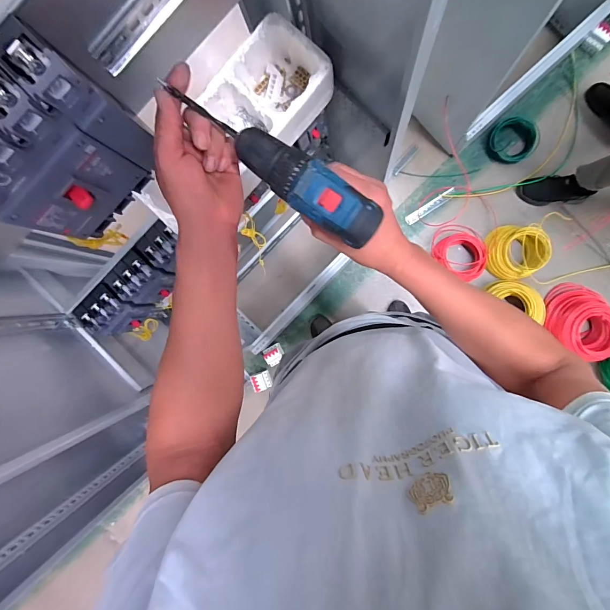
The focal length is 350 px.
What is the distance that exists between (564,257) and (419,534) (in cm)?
161.5

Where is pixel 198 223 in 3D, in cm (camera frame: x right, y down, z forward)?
(-10.4, -8.3, 36.2)

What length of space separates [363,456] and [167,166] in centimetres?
30.8

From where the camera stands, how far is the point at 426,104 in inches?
48.36

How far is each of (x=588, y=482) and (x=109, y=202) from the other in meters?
0.48

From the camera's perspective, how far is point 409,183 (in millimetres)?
1389

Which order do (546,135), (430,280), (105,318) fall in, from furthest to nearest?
(546,135), (105,318), (430,280)

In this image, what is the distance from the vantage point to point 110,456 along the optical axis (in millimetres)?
643

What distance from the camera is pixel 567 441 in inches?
9.47

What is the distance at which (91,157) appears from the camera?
13.45 inches

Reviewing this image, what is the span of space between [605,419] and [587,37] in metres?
1.72

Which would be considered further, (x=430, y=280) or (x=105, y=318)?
(x=105, y=318)

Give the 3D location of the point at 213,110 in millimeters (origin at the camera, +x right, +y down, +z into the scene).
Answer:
(-137, -300, 553)

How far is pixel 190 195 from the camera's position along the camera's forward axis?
1.157ft

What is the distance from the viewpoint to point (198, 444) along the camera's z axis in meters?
0.38

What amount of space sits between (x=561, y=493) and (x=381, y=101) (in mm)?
629

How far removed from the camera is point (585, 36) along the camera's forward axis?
4.068ft

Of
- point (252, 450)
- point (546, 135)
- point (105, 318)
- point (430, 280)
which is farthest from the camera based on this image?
point (546, 135)

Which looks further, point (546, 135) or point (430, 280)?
point (546, 135)

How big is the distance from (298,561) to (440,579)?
0.08 metres

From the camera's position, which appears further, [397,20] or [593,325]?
[593,325]

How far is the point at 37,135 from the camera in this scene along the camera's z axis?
0.30 m

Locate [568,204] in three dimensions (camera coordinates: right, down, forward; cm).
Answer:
(104.8, -39.8, 132.0)
